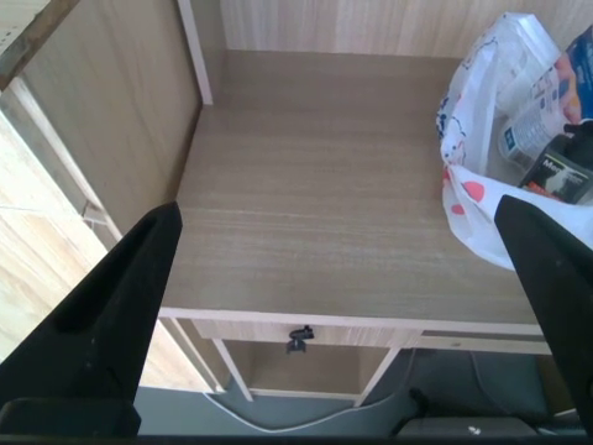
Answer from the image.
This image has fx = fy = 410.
**Question:** At what distance from the camera does the surface at (507,162) appear in centimeters? Number only.
**Answer:** 55.5

**Question:** What's the range from the camera to the surface at (234,242) in centimeters? Number only.
**Answer:** 48.0

**Question:** Is the surface at (487,404) in front of the surface at (565,258), as seen from the camera? (Y/N)
**Answer:** N

**Question:** I want the depth gap: how far behind the surface at (555,166) is the surface at (550,401) in centimeters? Number only.
**Answer:** 57.6

